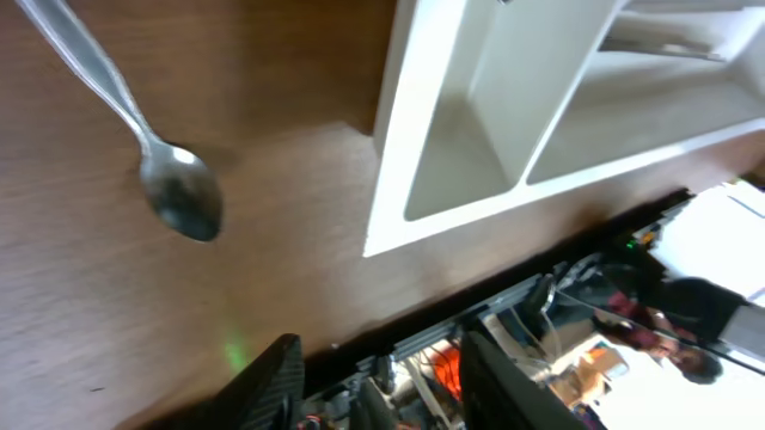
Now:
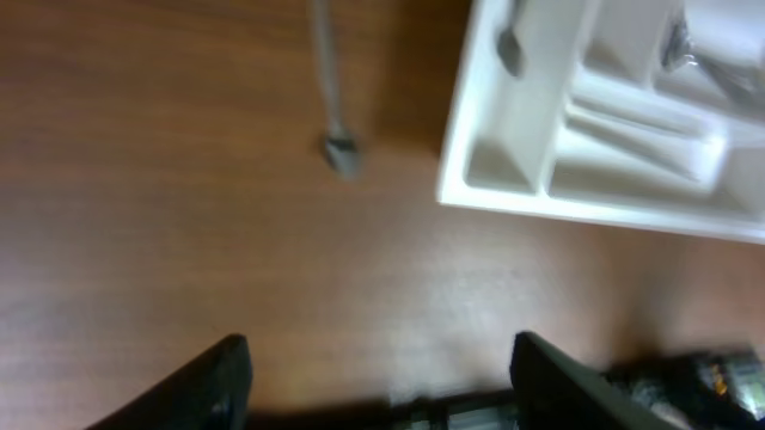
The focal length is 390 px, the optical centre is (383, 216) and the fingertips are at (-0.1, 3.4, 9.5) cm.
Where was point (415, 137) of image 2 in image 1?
[320, 120]
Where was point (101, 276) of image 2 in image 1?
out of view
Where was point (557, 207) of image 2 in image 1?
[534, 192]
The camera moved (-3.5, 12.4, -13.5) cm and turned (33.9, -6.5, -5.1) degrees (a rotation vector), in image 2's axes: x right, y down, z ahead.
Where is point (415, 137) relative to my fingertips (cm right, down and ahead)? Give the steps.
Match in image 1: (320, 120)
Lens distortion: small
Without the rotation = (320, 120) rotated by (-33.9, 6.5, 5.1) degrees = (363, 355)
Disparity in y = 355 - 137 = 218 px
Pixels from centre = 355 - 216 = 139 px
Depth = (focal length × move down - pixels from centre × move ahead) / disparity = (390 × 12.4 - 139 × (-13.5)) / 218 = (4836 - (-1876.5)) / 218 = 6712.5 / 218 = 30.8 cm
Right of the camera = (x - centre x) × depth / focal length = (415 - 383) × 30.8 / 390 = 2.5 cm
Down from the camera = (y - centre y) × depth / focal length = (137 - 216) × 30.8 / 390 = -6.2 cm
Offset = (right, down, depth) - fingertips = (2.5, -6.2, 30.8) - (-0.1, 3.4, 9.5) = (2.6, -9.6, 21.3) cm
Between the fingers? no
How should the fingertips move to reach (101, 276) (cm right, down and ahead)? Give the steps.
Match in image 1: out of view, so can't triangulate
Estimated depth ≈ 25.7 cm
Right of the camera ≈ -18.9 cm
Down from the camera ≈ 4.0 cm
Offset = (right, down, depth) - fingertips = (-18.9, 4.0, 25.7) - (-0.1, 3.4, 9.5) = (-18.8, 0.6, 16.2) cm
Between the fingers? no
